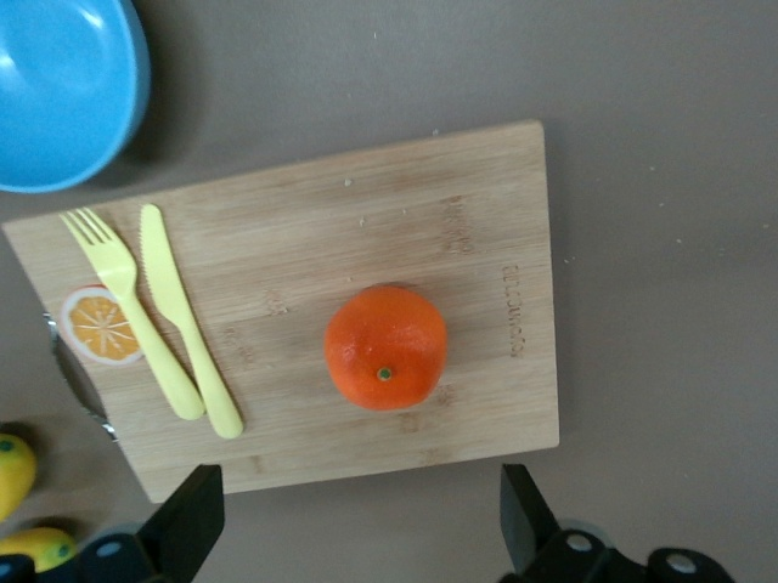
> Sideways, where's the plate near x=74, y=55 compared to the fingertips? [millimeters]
159 millimetres to the left
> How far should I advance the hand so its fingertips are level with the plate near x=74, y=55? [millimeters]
about 100 millimetres
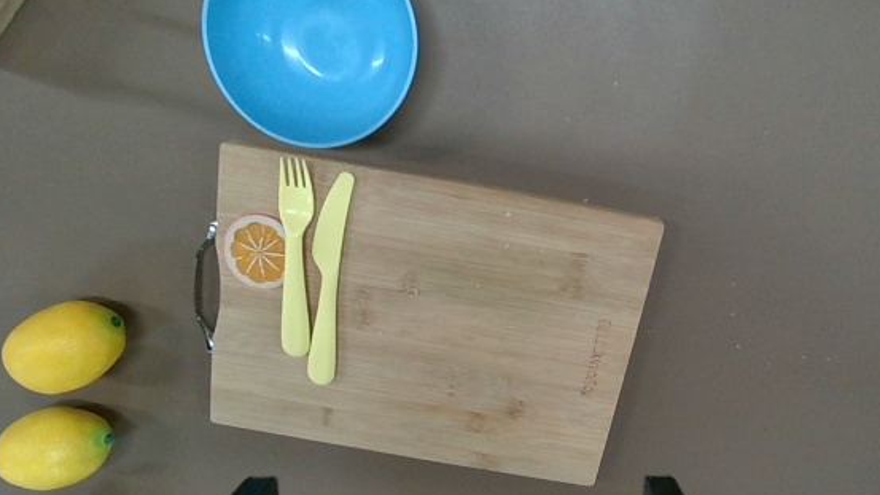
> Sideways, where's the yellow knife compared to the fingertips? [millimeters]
119 millimetres to the left
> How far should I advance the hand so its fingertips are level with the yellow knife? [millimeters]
about 299 millimetres
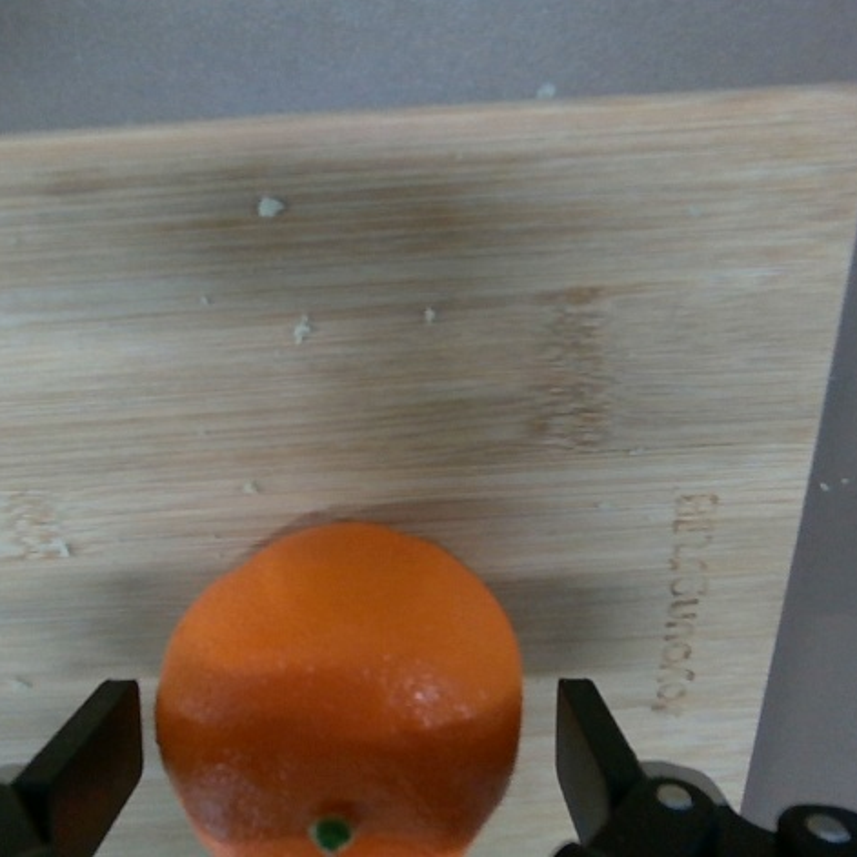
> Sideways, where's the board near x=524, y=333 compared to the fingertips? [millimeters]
37 millimetres to the right
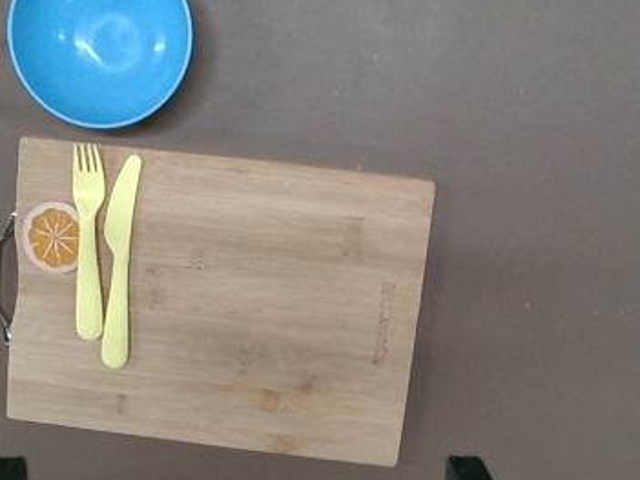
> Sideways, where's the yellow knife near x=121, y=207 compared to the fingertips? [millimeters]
118 millimetres to the left
